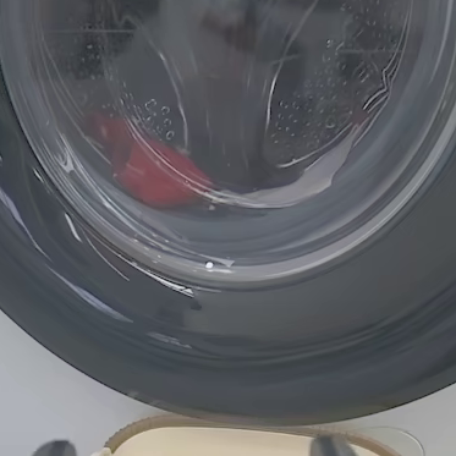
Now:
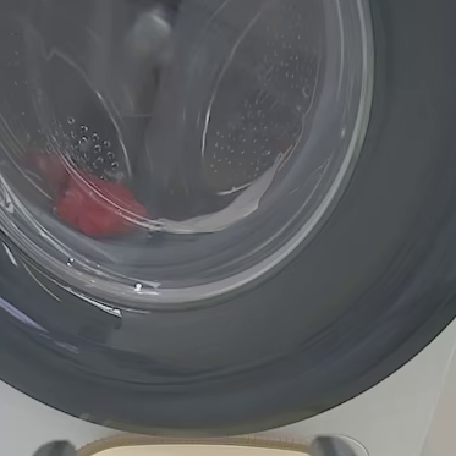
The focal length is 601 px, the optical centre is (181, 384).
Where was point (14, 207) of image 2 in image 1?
[76, 171]
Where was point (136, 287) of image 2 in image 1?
[206, 265]
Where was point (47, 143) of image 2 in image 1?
[111, 104]
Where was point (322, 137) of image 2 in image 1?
[409, 110]
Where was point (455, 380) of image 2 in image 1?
out of view
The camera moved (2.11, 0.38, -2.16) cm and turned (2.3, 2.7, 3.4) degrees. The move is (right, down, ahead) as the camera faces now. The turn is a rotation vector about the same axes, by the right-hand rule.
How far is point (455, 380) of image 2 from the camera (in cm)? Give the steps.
In image 1: out of view, so can't triangulate
Depth by eye ≈ 91.3 cm
